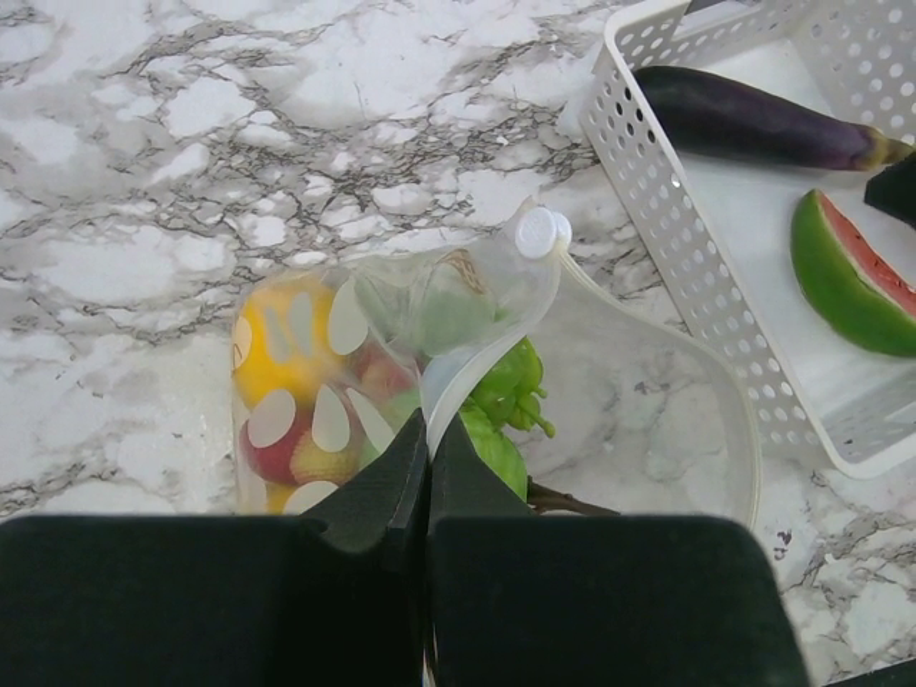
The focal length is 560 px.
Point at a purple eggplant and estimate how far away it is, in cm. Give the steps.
Pixel: (713, 115)
Edges: (761, 162), (778, 96)
Apparent size = sqrt((778 - 761)^2 + (162 - 96)^2) = 68 px
Actual size: about 4.3 cm
Distance from the camera = focal length * actual size / apparent size = 560 * 4.3 / 68 = 35.4 cm
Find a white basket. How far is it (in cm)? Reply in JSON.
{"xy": [835, 404], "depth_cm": 38.5}
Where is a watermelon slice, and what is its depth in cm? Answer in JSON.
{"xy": [856, 292], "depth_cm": 36.1}
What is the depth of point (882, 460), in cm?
29.6
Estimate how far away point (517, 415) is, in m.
0.237
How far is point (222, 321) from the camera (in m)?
0.352
